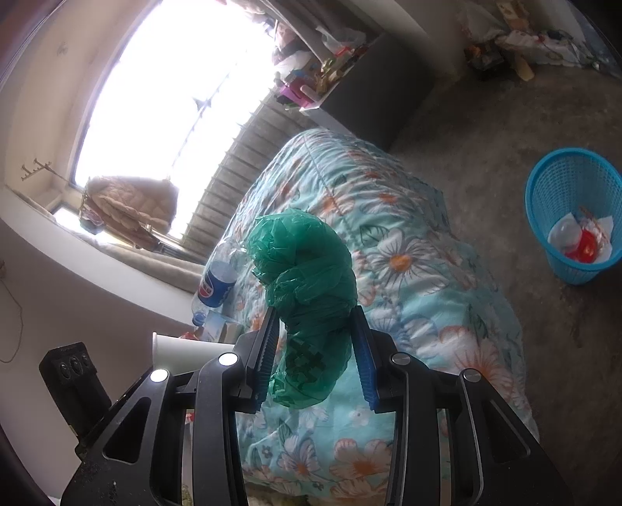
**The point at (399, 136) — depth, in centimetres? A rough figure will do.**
102 centimetres.

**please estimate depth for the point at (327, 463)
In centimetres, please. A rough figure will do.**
15 centimetres.

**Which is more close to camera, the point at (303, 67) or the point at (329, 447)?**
The point at (329, 447).

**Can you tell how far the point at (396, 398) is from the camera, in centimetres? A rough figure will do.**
6 centimetres.

